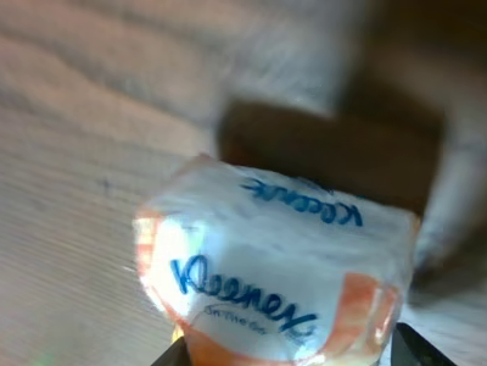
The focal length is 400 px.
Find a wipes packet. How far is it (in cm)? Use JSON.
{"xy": [275, 255], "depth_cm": 7.2}
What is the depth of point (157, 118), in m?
0.10
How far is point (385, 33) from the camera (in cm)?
6.7
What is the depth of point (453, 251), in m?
0.09
